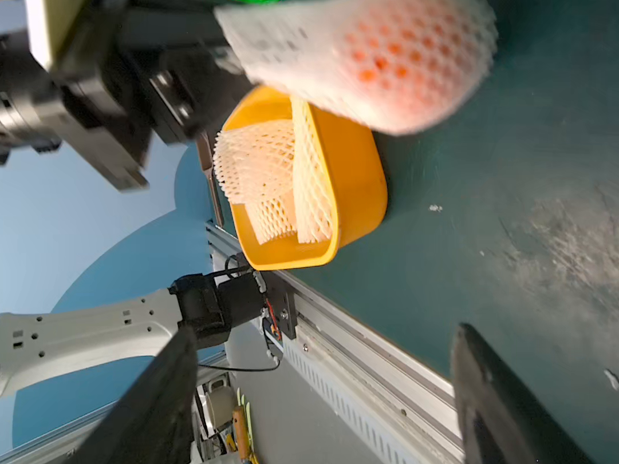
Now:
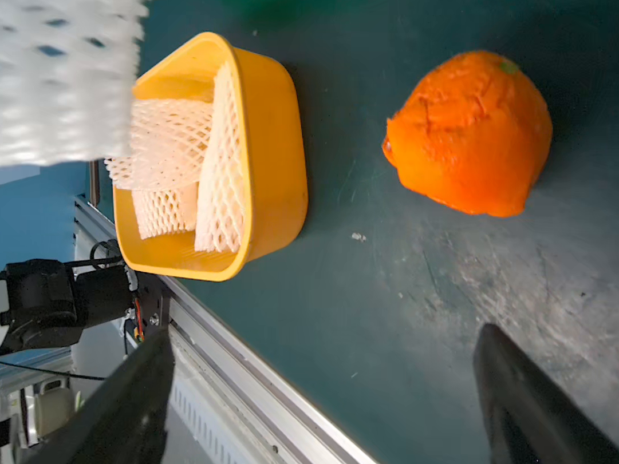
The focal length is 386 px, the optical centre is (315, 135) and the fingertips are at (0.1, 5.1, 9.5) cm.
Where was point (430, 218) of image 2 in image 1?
[494, 178]
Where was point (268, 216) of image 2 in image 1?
[351, 202]
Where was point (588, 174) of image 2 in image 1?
out of view
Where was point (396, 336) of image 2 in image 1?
[485, 291]
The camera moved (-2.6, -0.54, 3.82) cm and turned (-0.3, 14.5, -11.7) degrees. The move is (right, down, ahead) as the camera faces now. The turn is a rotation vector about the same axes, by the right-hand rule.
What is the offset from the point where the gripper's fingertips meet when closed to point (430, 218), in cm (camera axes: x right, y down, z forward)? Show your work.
Match in image 1: (494, 178)
Lens distortion: small
Corrected for the turn = (494, 178) rotated by (0.3, -14.5, 11.7) degrees = (375, 196)
Disparity in x = 375 − 430 = -55 px
Pixels from centre = 375 − 315 = 60 px
Depth = (focal length × move right − pixels from centre × move ahead) ÷ disparity = (386 × (-2.6) − 60 × 3.82) ÷ (-55) = (-1003.6 − 229.2) ÷ (-55) = -1232.8 ÷ (-55) = 22.4 cm
Right of the camera ≈ 6.7 cm
Down from the camera ≈ 4.5 cm
Offset = (right, down, depth) − fingertips = (6.7, 4.5, 22.4) − (0.1, 5.1, 9.5) = (6.6, -0.6, 12.9) cm
If I closed now, would that point be between the fingertips? no
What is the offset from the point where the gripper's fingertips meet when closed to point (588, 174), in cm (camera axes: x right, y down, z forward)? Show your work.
Match in image 1: out of view, so can't triangulate
Depth by eye ≈ 17.1 cm
Right of the camera = (x − centre x) × depth ÷ focal length = (588 − 315) × 17.1 ÷ 386 = 12.1 cm
Down from the camera = (y − centre y) × depth ÷ focal length = (174 − 135) × 17.1 ÷ 386 = 1.7 cm
Offset = (right, down, depth) − fingertips = (12.1, 1.7, 17.1) − (0.1, 5.1, 9.5) = (12.0, -3.4, 7.6) cm
If I closed now, would that point be between the fingertips? no
